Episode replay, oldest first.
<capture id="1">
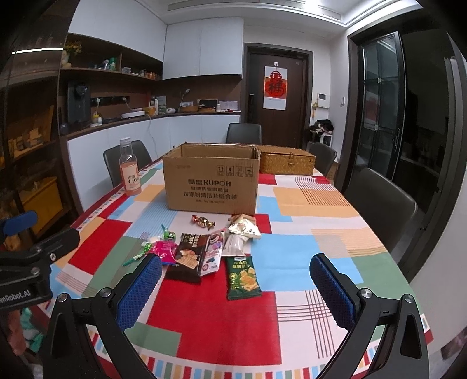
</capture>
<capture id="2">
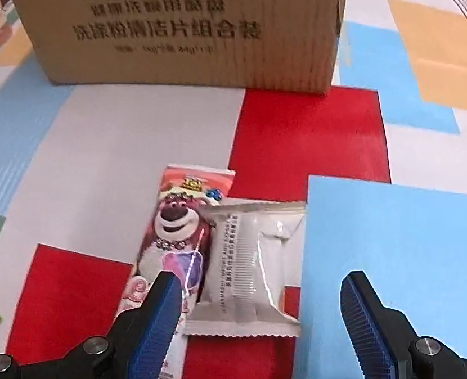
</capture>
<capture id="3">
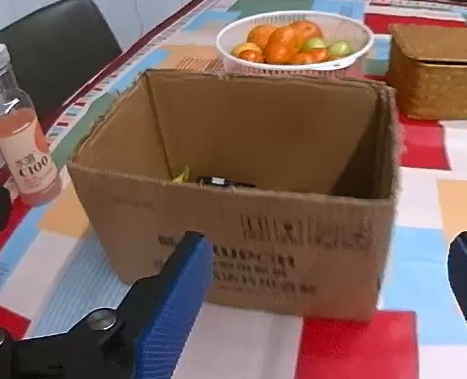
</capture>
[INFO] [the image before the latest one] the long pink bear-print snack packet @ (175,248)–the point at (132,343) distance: 8.2 centimetres
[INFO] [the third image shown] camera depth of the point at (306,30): 69.3 centimetres
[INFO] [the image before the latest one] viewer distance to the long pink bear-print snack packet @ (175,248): 16.3 centimetres
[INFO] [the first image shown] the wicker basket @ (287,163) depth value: 73.8 centimetres
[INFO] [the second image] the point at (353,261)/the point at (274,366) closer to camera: the point at (274,366)
